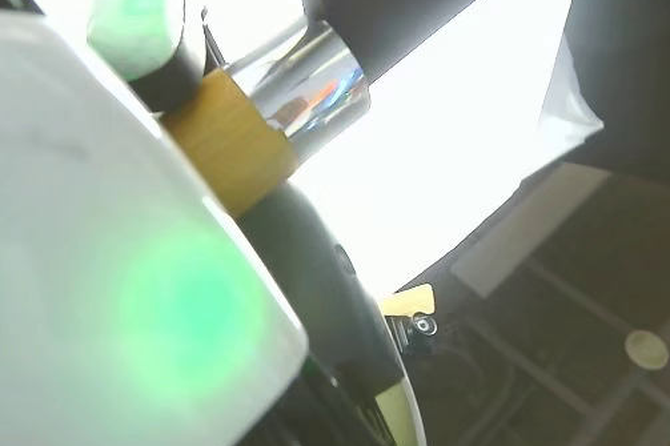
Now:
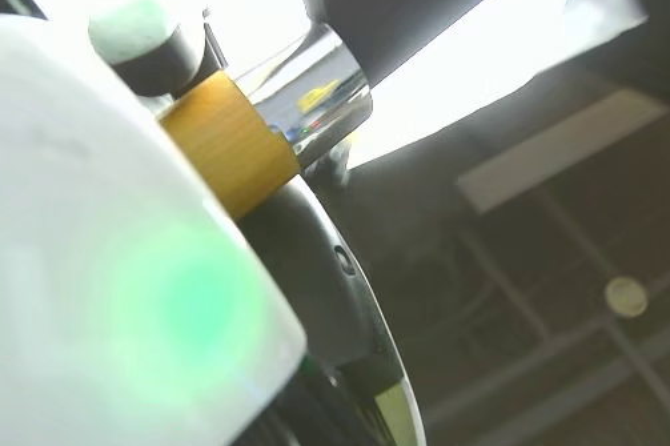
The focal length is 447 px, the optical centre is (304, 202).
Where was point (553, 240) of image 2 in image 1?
[558, 309]
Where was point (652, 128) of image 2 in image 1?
[609, 185]
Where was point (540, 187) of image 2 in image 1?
[529, 261]
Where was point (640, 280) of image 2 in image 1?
[653, 331]
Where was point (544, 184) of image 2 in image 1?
[532, 257]
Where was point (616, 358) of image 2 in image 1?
[663, 418]
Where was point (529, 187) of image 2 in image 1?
[519, 263]
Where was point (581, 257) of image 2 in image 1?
[590, 320]
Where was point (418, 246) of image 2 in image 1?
[432, 346]
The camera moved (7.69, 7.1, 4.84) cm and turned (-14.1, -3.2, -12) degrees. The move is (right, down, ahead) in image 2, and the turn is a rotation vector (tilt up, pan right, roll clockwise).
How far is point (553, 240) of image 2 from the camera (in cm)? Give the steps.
Match in image 1: (558, 309)
Lens distortion: too large to triangulate
Depth by eye ≈ 195.4 cm
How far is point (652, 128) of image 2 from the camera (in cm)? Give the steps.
Match in image 1: (609, 185)
Lens distortion: too large to triangulate
Depth by eye ≈ 196.8 cm
